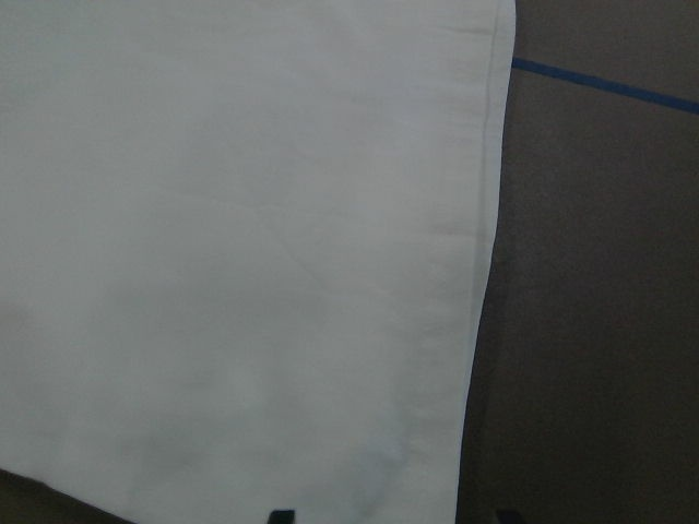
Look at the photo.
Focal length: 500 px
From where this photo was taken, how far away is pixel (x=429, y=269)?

24.8 centimetres.

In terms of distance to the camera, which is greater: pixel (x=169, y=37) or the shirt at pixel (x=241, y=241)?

Pixel (x=169, y=37).

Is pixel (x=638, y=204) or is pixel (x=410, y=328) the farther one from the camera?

Pixel (x=638, y=204).

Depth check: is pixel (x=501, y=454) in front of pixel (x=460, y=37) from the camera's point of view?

Yes.

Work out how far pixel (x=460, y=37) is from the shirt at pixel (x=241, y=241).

20.7 centimetres.

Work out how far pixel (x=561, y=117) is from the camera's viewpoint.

31.4 centimetres.

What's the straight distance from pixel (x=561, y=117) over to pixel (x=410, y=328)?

17.8 centimetres.

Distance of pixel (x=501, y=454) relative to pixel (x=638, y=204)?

16.7 centimetres.

